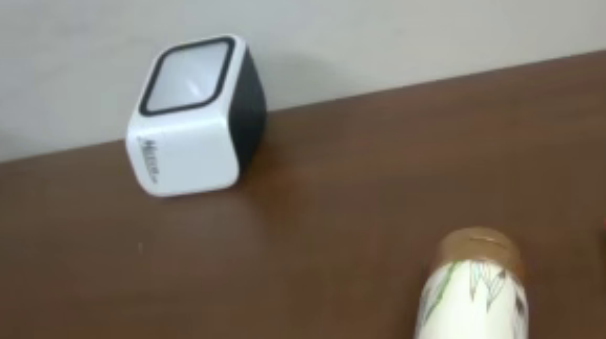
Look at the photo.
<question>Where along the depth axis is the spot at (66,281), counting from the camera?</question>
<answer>51.4 cm</answer>
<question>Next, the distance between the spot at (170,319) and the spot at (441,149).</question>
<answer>22.7 cm</answer>
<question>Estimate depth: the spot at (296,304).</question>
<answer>40.7 cm</answer>
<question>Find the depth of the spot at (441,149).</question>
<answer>51.0 cm</answer>
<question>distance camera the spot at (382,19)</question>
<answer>60.4 cm</answer>
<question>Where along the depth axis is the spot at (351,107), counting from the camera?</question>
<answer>62.3 cm</answer>
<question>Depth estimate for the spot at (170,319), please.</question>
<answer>43.5 cm</answer>
